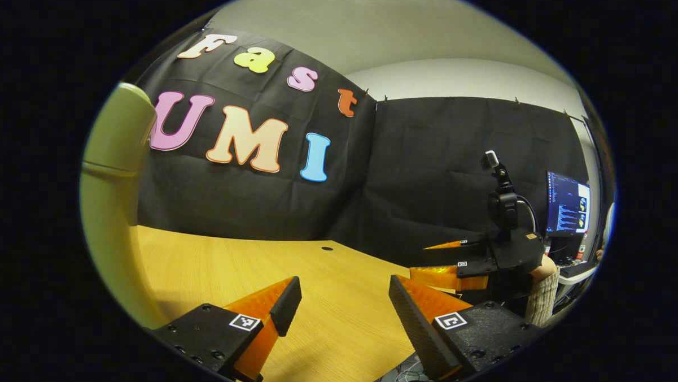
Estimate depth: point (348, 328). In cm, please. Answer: ~22.0cm
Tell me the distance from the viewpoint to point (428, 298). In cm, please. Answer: ~8.6cm
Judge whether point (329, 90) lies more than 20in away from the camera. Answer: yes
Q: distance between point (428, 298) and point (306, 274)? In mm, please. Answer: ~431mm
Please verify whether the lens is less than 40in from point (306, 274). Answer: yes
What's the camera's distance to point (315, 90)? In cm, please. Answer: ~90.6cm
